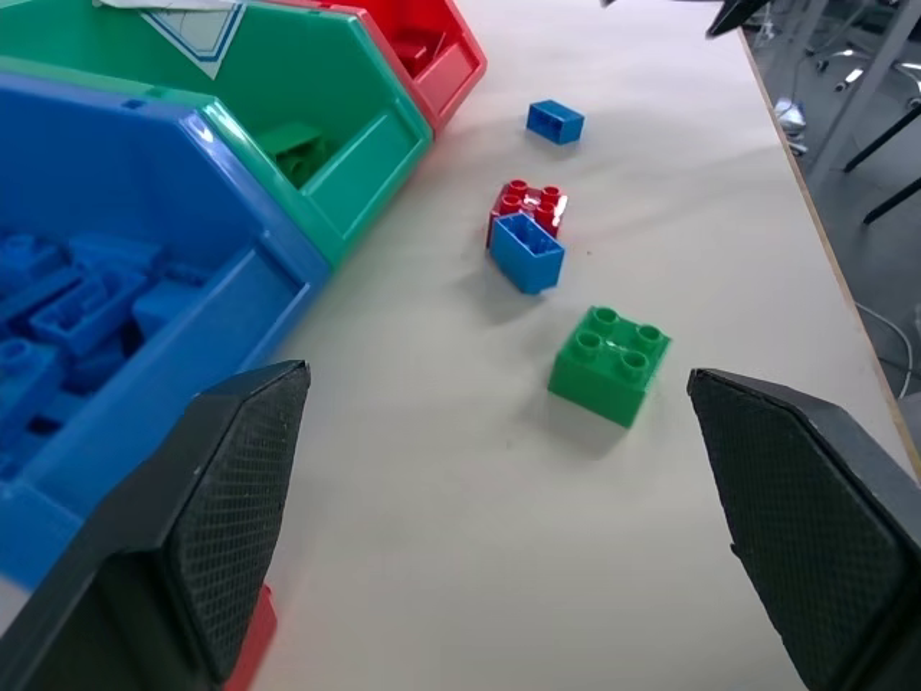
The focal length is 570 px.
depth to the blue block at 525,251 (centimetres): 23.0
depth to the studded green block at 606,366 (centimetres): 19.1
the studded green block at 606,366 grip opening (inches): 1.2
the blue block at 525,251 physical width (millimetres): 24
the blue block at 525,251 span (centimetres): 3.7
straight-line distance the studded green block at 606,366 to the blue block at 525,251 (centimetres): 6.4
